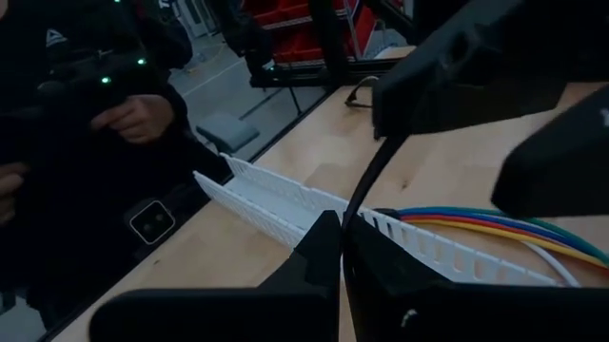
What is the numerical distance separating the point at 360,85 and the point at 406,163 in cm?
24.3

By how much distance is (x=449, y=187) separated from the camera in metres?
0.316

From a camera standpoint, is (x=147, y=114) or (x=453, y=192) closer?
(x=453, y=192)

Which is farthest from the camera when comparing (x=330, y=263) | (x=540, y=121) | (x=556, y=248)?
(x=540, y=121)

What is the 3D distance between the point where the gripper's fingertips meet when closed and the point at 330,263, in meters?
0.040

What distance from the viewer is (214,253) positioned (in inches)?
13.87

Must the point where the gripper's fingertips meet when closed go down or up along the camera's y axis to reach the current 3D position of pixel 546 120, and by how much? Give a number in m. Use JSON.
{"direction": "up", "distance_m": 0.077}

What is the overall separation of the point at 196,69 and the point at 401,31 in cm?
347.2

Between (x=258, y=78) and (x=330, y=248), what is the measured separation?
2.378 ft

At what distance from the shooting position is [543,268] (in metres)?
0.227

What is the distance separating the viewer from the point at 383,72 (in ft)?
1.814

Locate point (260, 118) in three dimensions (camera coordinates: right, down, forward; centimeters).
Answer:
(-37.5, -41.6, 240.6)

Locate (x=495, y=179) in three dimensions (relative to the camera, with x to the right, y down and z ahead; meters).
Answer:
(0.184, 0.007, 0.305)

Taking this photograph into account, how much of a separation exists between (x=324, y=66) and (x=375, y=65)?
109 mm

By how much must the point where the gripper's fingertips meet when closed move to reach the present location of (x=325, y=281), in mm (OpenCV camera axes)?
(-7, 3, -48)

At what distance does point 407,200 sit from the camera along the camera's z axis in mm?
320

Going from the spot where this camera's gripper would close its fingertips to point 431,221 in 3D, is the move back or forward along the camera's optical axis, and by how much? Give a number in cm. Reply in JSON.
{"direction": "forward", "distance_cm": 17.9}

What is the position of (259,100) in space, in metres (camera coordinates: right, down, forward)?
(-0.433, -0.629, 2.720)

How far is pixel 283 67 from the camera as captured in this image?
730 millimetres

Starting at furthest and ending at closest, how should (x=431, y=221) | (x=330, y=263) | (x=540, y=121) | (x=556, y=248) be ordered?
(x=540, y=121) > (x=431, y=221) > (x=556, y=248) > (x=330, y=263)

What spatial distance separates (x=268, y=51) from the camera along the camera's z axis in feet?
2.402

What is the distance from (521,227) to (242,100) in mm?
2833

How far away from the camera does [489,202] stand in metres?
0.286

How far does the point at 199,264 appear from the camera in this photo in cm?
34.5

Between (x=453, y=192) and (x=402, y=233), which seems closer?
(x=402, y=233)

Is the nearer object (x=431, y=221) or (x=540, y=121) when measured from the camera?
(x=431, y=221)

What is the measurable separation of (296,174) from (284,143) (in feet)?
0.318
